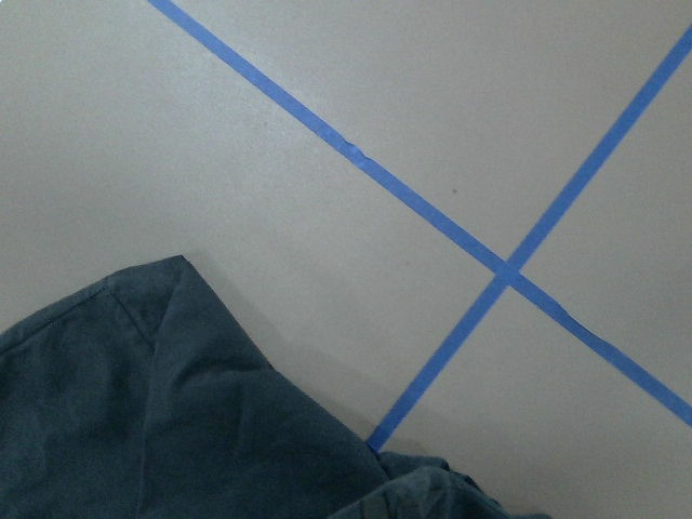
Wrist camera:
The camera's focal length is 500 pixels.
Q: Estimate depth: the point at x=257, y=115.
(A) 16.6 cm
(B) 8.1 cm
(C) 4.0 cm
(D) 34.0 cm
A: D
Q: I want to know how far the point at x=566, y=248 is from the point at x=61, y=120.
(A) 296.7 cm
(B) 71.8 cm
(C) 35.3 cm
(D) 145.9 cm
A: C
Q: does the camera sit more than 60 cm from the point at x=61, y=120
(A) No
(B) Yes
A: A
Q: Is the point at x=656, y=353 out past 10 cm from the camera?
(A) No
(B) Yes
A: B
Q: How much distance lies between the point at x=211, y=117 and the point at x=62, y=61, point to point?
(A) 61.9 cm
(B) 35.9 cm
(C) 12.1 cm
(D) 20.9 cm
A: C
